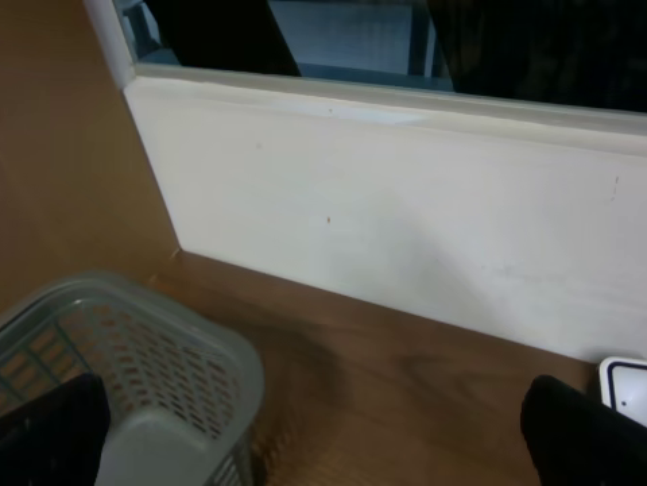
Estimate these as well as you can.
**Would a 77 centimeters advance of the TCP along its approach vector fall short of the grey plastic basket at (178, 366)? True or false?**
False.

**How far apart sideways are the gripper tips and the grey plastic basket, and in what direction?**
From here, 15.4 centimeters left.

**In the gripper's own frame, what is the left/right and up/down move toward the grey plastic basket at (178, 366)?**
Shift 15.4 centimeters left and 27.7 centimeters down.

